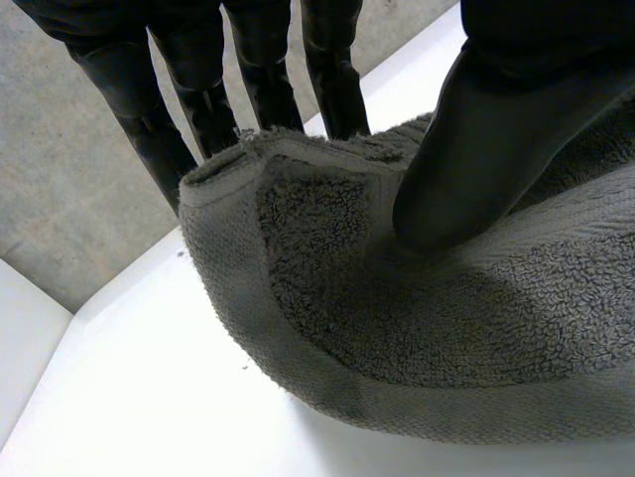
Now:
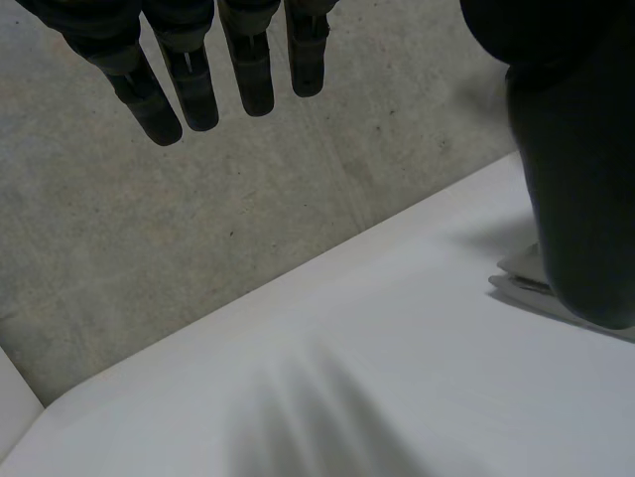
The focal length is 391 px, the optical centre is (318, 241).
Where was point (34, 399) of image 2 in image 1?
[63, 310]
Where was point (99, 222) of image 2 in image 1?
[66, 145]
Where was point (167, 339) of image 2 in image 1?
[161, 241]
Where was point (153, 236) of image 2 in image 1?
[121, 150]
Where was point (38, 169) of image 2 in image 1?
out of view
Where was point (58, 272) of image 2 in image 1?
[44, 200]
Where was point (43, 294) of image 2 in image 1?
[38, 222]
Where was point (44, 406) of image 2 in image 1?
[73, 314]
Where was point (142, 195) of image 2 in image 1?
[98, 112]
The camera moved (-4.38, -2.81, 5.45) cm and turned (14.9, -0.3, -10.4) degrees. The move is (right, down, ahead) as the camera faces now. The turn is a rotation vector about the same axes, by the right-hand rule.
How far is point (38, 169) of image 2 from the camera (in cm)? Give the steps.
Same point in image 1: out of view, so can't triangulate
Depth by eye ≈ 54.5 cm
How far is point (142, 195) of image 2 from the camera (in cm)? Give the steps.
Same point in image 1: (98, 112)
Lens distortion: small
Corrected for the turn = (98, 112) rotated by (-14.9, 0.3, 10.4) degrees = (130, 183)
Parallax in x = 130 - 142 = -12 px
Pixels from centre = 130 - 318 = -188 px
Depth = (focal length × move right - pixels from centre × move ahead) / parallax = (391 × (-4.38) - (-188) × 5.45) / (-12) = (-1712.58 - (-1024.6)) / (-12) = -687.98 / (-12) = 57.3 cm
